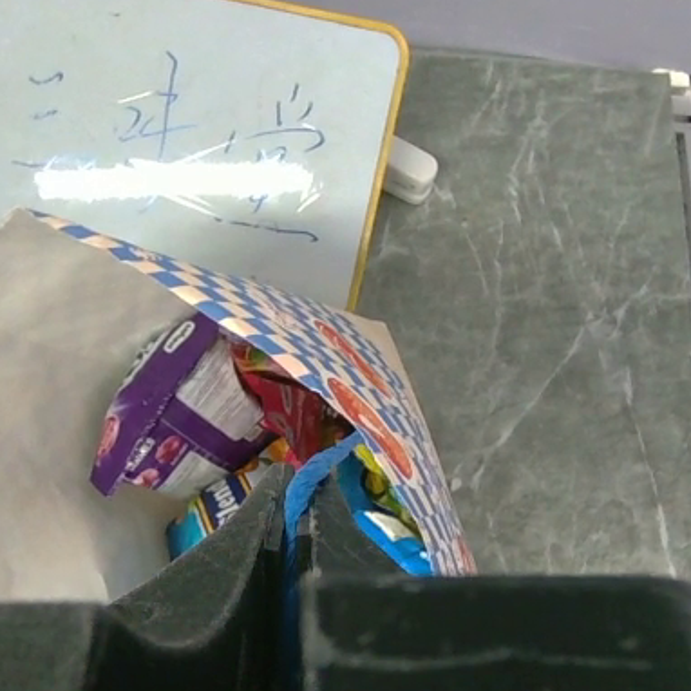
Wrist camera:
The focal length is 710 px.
If this photo were rotated 180 degrees, which side would the purple packet @ x=183, y=425 be on, left or right?
right
Which way should the gripper drift, left or right, to steer clear of the whiteboard @ x=208, y=127?
right
